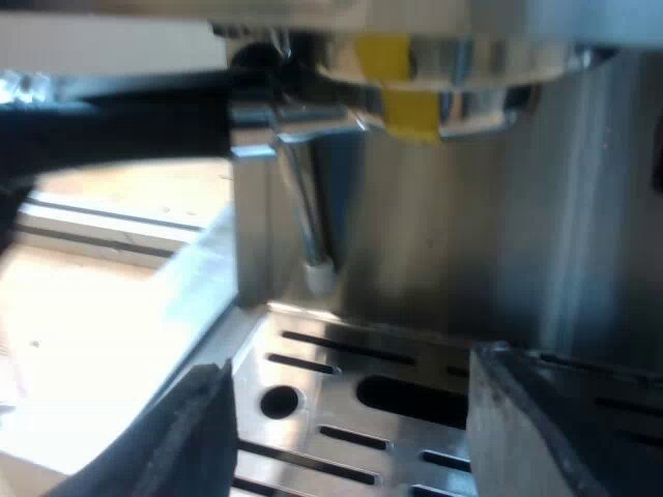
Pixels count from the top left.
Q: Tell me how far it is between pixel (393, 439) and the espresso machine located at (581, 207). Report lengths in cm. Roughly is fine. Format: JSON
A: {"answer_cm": 12}
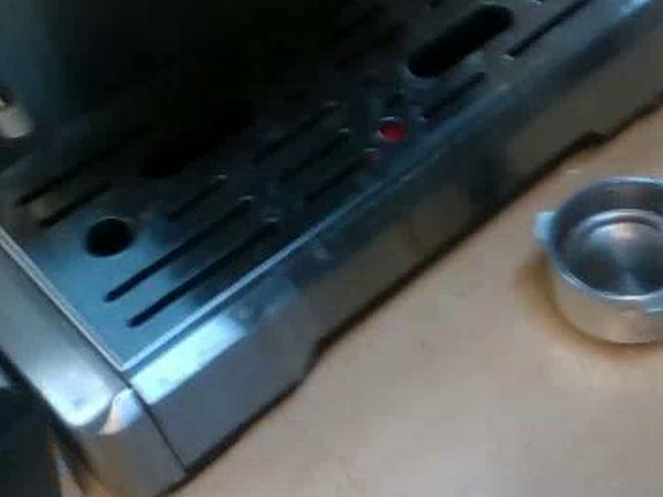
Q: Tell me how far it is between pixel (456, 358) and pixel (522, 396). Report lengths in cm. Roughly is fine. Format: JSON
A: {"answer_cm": 3}
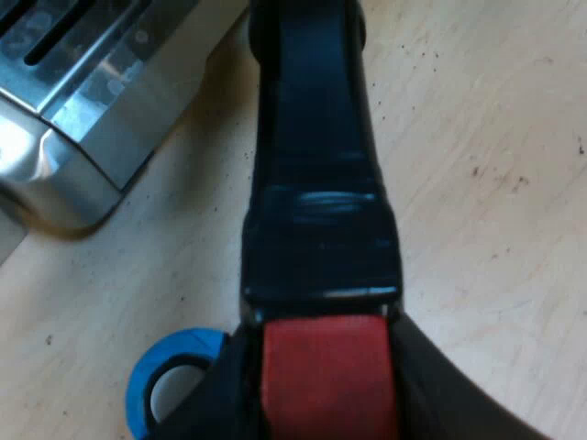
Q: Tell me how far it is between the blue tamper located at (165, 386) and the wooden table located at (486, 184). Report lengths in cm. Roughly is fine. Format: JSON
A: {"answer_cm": 17}
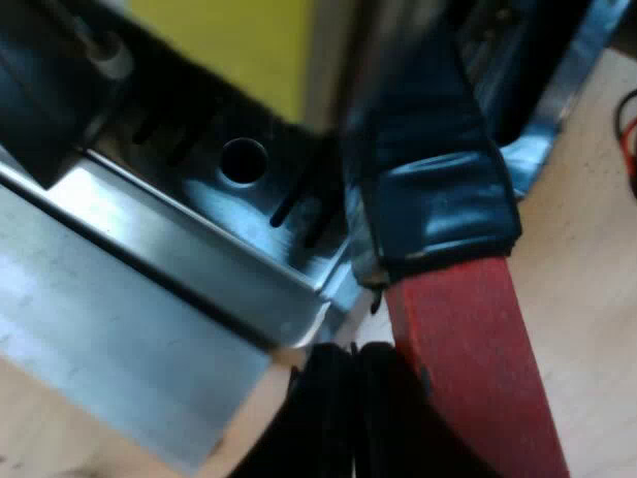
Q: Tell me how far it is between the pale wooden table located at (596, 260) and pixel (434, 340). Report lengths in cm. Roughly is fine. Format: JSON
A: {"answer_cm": 25}
